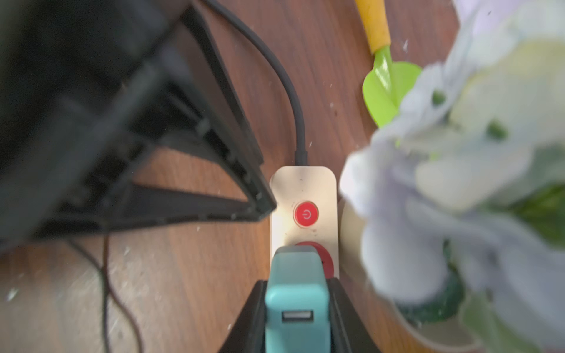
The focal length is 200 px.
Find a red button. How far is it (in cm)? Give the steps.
Location: (307, 210)
Edge pixels: (295, 219), (317, 208)
Apparent span = √((317 − 295)² + (219 − 208)²) = 25 px
Real span ≈ 1.6 cm
Depth = focal length × real span ÷ apparent span = 200 × 1.6 ÷ 25 = 12.8 cm
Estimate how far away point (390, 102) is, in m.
0.174
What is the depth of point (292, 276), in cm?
7.9
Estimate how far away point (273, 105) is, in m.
0.172
